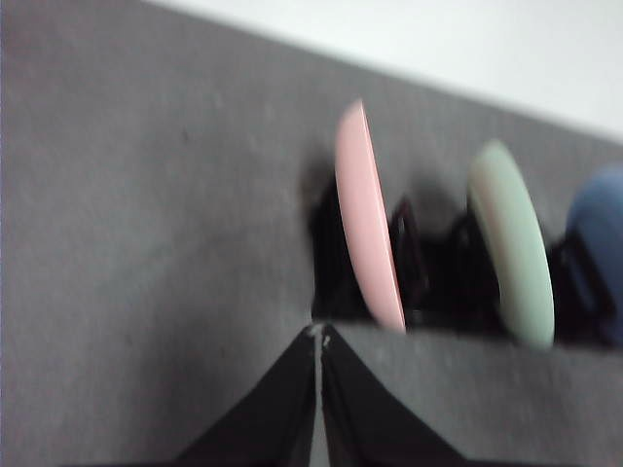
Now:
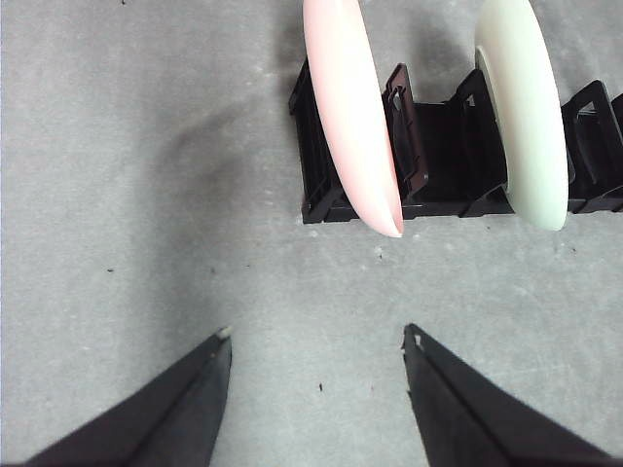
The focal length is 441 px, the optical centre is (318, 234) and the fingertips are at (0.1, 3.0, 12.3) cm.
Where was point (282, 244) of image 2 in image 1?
[291, 336]
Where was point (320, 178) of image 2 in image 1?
[332, 283]
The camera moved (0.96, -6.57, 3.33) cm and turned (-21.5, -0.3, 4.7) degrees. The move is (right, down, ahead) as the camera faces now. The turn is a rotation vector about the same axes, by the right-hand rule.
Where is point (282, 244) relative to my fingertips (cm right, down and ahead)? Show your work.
Match in image 1: (291, 336)
Lens distortion: small
Without the rotation = (291, 336) rotated by (21.5, 0.3, -4.7) degrees = (295, 170)
Parallax in y = 170 - 244 = -74 px
Pixels from centre = 170 - 234 = -64 px
Depth = (focal length · move down - pixels from centre · move ahead) / parallax = (441 · (-6.57) - (-64) · 3.33) / (-74) = (-2897.37 - (-213.12)) / (-74) = -2684.25 / (-74) = 36.3 cm
Right of the camera = (x - centre x) · depth / focal length = (282 - 318) · 36.3 / 441 = -3.0 cm
Down from the camera = (y - centre y) · depth / focal length = (244 - 234) · 36.3 / 441 = 0.8 cm
From the fingertips = (right, down, depth) - fingertips = (-3.0, 0.8, 36.3) - (0.1, 3.0, 12.3) = (-3.1, -2.2, 24.0) cm
Between the fingers? no
